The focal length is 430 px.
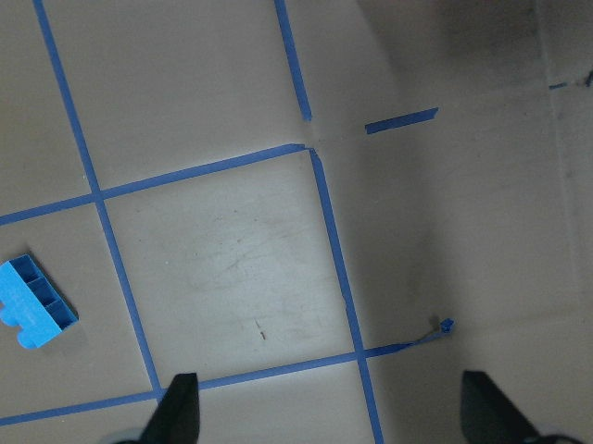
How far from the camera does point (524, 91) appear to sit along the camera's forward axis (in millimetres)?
422

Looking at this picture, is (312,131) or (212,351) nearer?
(312,131)

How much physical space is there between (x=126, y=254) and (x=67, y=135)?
5.57 inches

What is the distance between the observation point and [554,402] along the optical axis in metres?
0.476

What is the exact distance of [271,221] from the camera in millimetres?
459

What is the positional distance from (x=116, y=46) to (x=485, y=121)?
0.381 m

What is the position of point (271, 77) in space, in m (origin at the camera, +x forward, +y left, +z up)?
(0.434, 0.028, 0.148)

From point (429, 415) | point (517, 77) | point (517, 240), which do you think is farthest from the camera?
point (429, 415)

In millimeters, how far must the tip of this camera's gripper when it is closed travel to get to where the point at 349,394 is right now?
358

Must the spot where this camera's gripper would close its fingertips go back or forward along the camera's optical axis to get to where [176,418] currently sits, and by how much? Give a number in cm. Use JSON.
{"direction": "back", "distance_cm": 4.1}

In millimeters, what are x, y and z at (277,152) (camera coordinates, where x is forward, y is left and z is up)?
(446, 22, 75)

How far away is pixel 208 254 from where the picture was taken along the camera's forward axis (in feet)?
1.542

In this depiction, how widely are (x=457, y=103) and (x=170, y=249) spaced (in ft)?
1.104

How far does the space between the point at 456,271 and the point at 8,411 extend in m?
0.554

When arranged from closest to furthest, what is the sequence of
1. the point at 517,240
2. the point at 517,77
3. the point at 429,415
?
the point at 517,77, the point at 517,240, the point at 429,415

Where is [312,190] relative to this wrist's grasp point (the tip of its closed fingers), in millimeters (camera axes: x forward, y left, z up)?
(291, -2, 93)

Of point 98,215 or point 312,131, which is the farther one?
point 98,215

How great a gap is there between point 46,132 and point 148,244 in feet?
0.524

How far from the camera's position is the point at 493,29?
0.414 m

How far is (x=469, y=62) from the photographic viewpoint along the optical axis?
42.0 centimetres

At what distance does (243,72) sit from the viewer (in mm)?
435

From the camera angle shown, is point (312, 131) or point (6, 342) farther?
point (6, 342)

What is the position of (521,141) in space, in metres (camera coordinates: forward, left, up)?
(0.430, -0.223, 0.083)

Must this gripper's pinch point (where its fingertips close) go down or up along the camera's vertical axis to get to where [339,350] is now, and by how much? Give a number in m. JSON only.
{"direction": "down", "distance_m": 0.084}

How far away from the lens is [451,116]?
43.0 centimetres

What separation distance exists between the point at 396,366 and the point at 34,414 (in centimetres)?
43.7

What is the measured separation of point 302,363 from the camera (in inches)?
19.08
